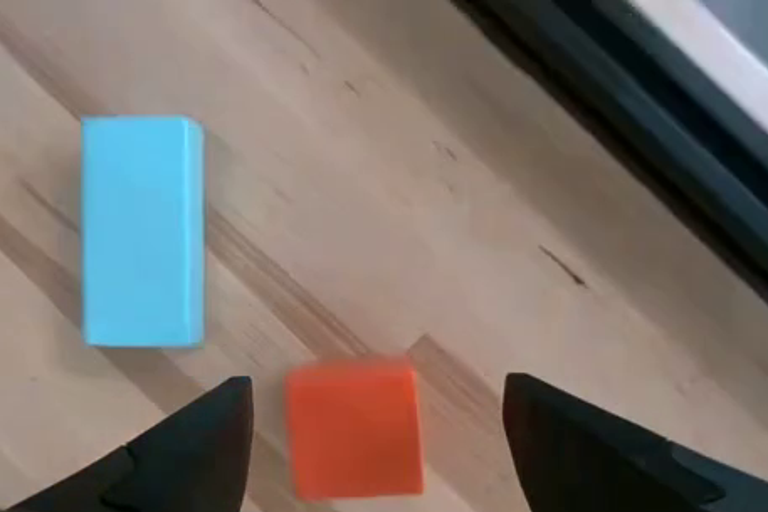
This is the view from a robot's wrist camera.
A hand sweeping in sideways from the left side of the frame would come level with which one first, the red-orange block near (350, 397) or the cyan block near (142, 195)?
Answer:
the cyan block
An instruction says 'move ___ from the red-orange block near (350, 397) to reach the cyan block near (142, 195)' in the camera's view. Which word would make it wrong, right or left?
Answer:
right
